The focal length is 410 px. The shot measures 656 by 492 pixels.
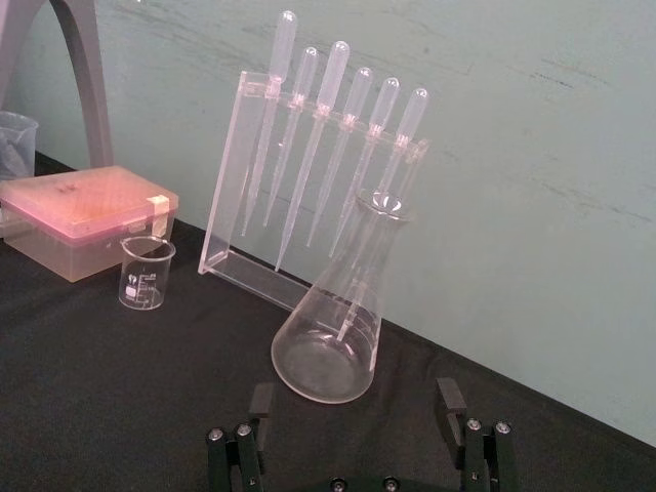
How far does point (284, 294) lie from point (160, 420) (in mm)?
173

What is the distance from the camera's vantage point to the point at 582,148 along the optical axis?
0.53 meters

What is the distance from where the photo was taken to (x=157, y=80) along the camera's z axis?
0.72m

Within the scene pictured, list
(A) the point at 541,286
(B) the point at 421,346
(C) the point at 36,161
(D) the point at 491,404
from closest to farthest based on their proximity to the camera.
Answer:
(D) the point at 491,404 → (B) the point at 421,346 → (C) the point at 36,161 → (A) the point at 541,286

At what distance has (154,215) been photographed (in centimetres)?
37.5

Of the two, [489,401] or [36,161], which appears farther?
[36,161]

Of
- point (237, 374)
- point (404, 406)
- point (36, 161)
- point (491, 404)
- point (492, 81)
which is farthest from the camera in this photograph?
point (492, 81)

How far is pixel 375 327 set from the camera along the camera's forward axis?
0.31m

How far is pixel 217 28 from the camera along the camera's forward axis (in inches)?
25.67

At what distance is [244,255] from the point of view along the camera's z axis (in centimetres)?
44.3

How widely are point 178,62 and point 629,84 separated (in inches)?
26.53

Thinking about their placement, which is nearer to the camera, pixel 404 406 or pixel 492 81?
pixel 404 406

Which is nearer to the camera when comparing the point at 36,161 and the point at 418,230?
the point at 36,161

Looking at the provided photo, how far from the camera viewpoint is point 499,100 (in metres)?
0.54

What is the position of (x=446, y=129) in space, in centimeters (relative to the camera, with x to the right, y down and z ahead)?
(16.4, -17.7, 57.8)

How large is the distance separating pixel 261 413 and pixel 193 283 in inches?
9.64

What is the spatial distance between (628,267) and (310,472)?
535 millimetres

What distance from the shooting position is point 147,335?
30.1 centimetres

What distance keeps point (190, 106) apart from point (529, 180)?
22.58 inches

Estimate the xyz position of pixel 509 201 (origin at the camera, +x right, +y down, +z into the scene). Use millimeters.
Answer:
(256, -74, 578)

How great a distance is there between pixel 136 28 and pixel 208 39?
0.15 metres

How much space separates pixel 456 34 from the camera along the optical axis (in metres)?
0.54

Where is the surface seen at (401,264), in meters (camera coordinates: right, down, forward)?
(0.115, 0.021, 0.670)
